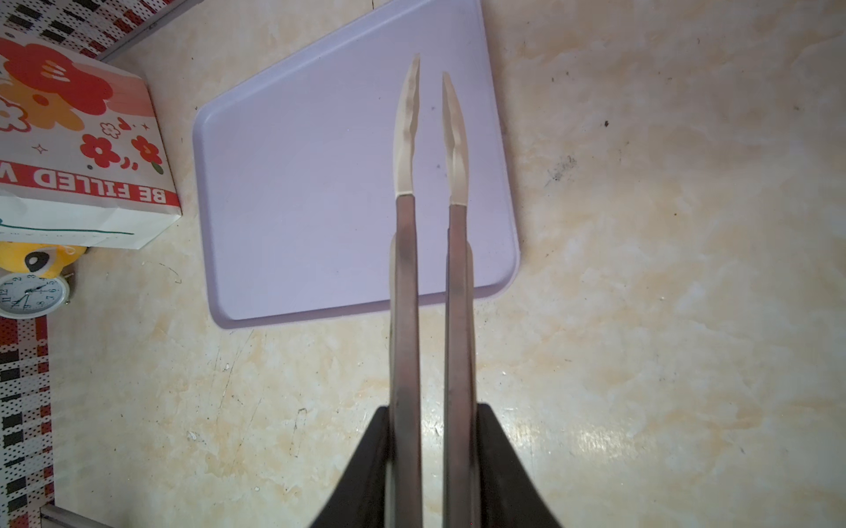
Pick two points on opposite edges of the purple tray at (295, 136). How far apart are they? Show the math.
Actual size: about 27.1 cm
Opposite edges: (332, 34), (368, 311)
Apparent size = sqrt((368 - 332)^2 + (311 - 34)^2) = 279 px
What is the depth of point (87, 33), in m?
0.49
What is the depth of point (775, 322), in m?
0.19
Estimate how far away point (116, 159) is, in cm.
36.0
